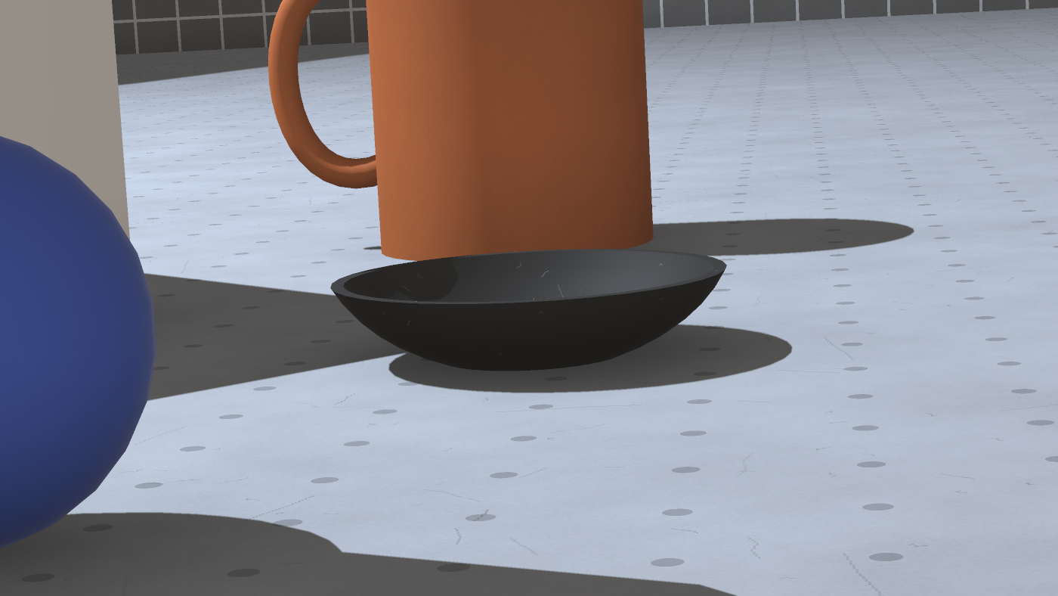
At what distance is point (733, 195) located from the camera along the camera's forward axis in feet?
2.997

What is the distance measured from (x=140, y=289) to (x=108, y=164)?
263mm

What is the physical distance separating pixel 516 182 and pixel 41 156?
0.365 meters

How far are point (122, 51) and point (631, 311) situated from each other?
2.787 metres

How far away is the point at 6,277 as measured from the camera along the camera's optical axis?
1.190ft

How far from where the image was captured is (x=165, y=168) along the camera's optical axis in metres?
1.198

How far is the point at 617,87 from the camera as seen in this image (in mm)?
756

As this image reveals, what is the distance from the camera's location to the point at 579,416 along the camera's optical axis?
1.595ft

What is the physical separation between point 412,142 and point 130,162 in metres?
0.527

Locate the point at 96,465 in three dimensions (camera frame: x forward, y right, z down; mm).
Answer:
(382, -69, 27)

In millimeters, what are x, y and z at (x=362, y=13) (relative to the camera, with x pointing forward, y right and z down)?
(3191, -222, -379)

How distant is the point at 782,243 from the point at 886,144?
1.201 feet

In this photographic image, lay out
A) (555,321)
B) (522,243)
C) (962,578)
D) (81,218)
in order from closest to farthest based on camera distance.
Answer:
(962,578)
(81,218)
(555,321)
(522,243)

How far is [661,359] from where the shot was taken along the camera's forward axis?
0.549 m

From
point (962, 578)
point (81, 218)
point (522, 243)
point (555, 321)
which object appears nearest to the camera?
point (962, 578)

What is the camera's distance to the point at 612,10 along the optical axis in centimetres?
75.2

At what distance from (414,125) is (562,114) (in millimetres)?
47

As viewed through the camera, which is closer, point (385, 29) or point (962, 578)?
point (962, 578)

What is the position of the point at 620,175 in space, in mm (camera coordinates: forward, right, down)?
(759, 29, -39)

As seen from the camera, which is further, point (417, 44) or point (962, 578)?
point (417, 44)

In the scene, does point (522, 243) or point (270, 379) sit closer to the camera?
point (270, 379)

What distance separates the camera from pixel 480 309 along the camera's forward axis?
0.519 metres

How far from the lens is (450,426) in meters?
0.483
